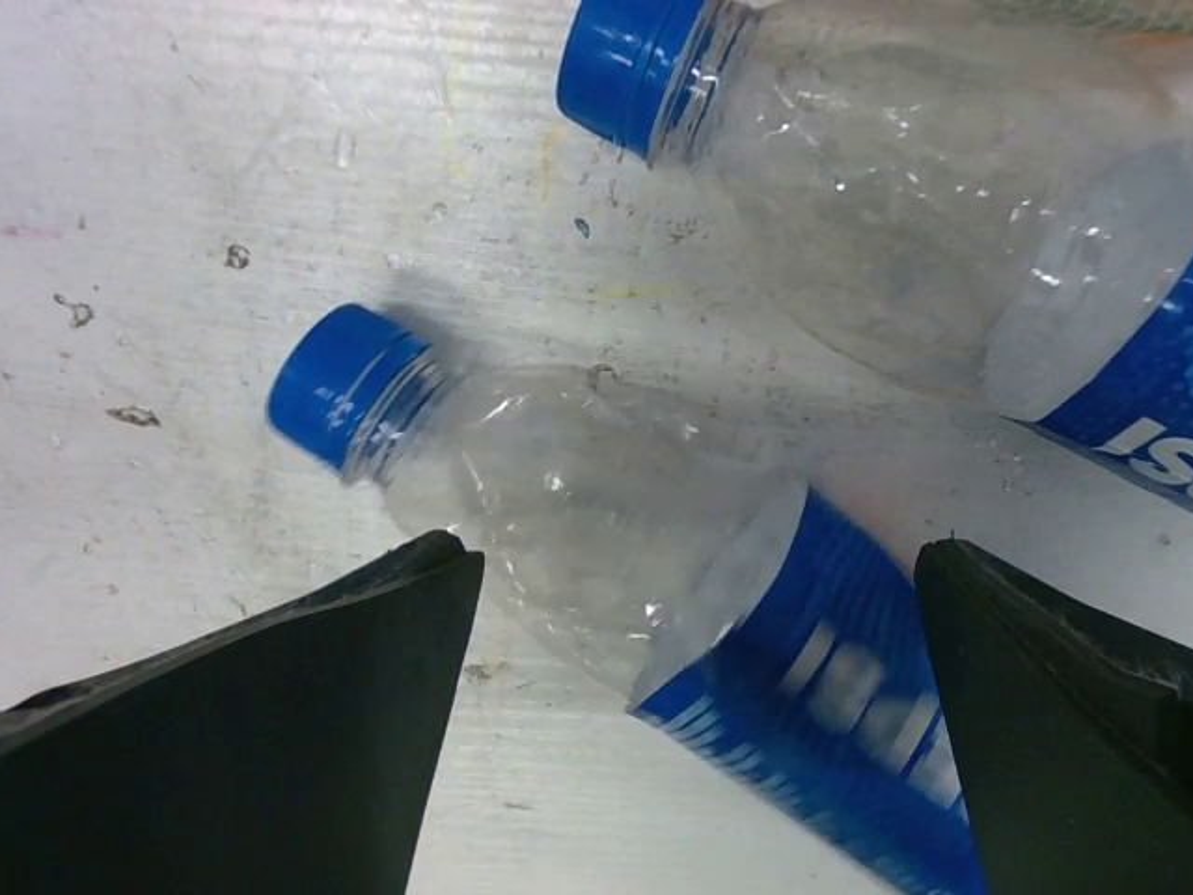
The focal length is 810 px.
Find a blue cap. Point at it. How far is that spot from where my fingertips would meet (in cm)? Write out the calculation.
Where the fingertips would meet: pixel (693, 546), depth ≈ 14.9 cm
Blue cap: pixel (356, 349), depth ≈ 14.6 cm
Forward = object depth − fingertip depth = 14.6 − 14.9 = -0.3 cm
Right of the fingertips ≈ -6.1 cm
Down from the fingertips ≈ -3.6 cm
Total distance = √(forward² + right² + down²) = √((-0.3)² + (-6.1)² + (-3.6)²) = 7.1 cm
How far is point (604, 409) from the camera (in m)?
0.175
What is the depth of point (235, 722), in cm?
7.4
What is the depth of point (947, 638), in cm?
13.1
